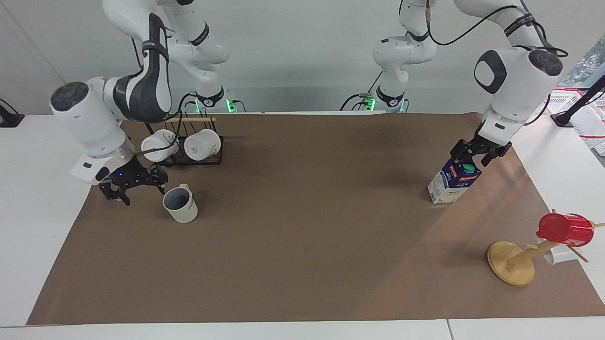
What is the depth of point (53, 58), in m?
1.64
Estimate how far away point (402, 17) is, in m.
1.04
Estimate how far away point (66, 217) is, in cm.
94.4
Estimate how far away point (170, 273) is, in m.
0.85
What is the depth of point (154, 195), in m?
1.00
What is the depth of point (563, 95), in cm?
227.7
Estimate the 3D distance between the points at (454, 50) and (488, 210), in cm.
115.9
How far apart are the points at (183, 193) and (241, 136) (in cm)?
34.9
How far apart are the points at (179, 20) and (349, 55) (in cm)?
105.5
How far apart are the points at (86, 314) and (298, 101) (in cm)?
159.6
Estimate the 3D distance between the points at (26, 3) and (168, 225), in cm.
143.4
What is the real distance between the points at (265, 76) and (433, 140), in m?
1.11
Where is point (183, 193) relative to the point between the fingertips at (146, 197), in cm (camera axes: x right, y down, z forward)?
5.5, 0.1, 12.0
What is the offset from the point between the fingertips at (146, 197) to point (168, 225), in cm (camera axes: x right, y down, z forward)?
0.2, 10.5, 12.9
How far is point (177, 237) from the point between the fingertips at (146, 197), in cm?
17.8
